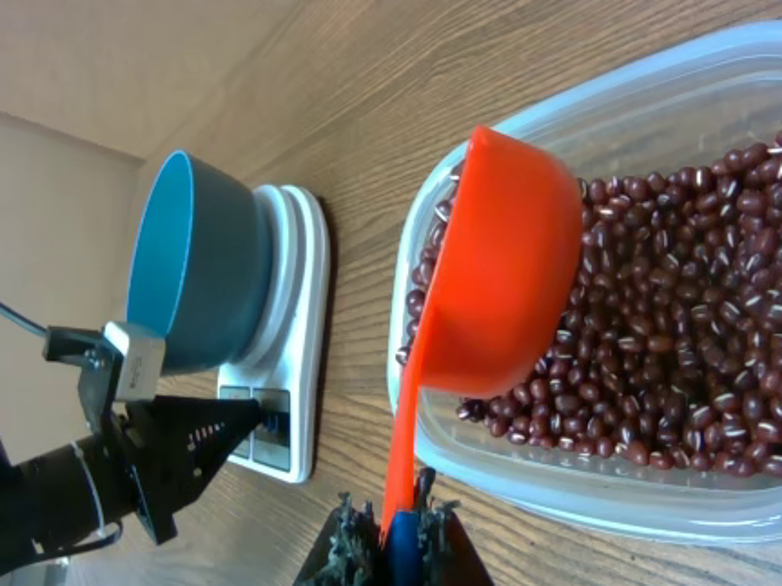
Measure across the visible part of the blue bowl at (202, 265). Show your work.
True span ≈ 13.8 cm
Edges: (175, 373), (224, 174)
Span in pixels = √((224 − 175)² + (373 − 174)²) = 205 px
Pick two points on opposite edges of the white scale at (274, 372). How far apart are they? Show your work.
True span ≈ 21.0 cm
Edges: (261, 472), (285, 186)
Span in pixels = √((285 − 261)² + (472 − 186)²) = 287 px
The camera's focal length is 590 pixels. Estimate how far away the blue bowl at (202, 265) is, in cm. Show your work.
Depth = focal length × true span ÷ span in pixels = 590 × 13.8 ÷ 205 = 39.7 cm
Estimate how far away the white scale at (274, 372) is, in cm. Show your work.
Depth = focal length × true span ÷ span in pixels = 590 × 21.0 ÷ 287 = 43.2 cm
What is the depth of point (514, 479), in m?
0.164
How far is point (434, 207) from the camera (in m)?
0.218
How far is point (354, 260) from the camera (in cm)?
40.5
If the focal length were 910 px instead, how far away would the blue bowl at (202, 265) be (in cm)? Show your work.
Depth = focal length × true span ÷ span in pixels = 910 × 13.8 ÷ 205 = 61.3 cm
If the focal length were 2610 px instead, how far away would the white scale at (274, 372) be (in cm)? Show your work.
Depth = focal length × true span ÷ span in pixels = 2610 × 21.0 ÷ 287 = 191.0 cm
